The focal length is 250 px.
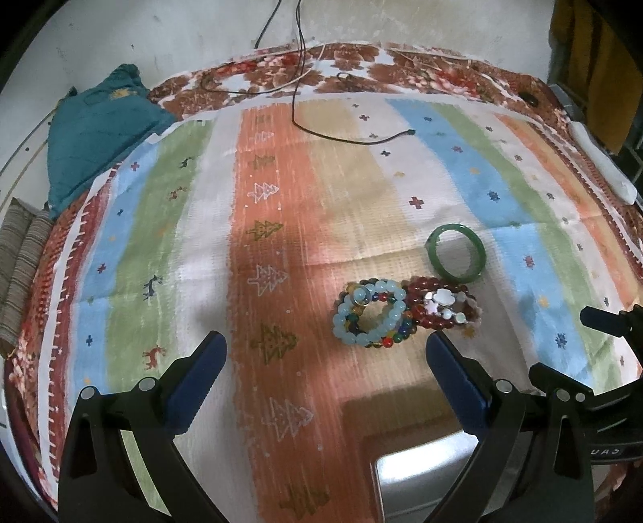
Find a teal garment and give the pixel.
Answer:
[93, 133]

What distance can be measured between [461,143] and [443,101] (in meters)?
0.23

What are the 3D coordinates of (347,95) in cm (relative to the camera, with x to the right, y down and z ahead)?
(5.0, -39.0, 46.9)

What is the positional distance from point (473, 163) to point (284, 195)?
1.062 feet

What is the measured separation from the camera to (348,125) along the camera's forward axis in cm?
39.2

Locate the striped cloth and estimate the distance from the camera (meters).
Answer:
(281, 201), 0.301 meters

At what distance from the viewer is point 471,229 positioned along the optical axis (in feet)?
0.88

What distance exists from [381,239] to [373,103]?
0.37 meters

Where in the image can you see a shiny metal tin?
(426,483)

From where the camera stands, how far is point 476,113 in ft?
1.55

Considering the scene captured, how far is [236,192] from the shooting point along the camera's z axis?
310 millimetres

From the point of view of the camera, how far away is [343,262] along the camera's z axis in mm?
259

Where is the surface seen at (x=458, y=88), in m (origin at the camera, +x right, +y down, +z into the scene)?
(0.411, -0.549, 0.538)

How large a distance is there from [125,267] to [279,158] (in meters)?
0.28

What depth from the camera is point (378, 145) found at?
1.184ft

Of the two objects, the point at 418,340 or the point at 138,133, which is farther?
the point at 138,133

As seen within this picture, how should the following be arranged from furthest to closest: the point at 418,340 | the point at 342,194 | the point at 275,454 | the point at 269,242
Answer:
1. the point at 342,194
2. the point at 269,242
3. the point at 418,340
4. the point at 275,454

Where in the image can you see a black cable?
[343,140]

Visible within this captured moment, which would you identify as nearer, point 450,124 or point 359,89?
point 450,124

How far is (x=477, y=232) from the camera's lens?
0.27m

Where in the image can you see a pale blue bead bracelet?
(369, 313)

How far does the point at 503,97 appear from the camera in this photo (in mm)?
537

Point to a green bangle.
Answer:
(457, 252)
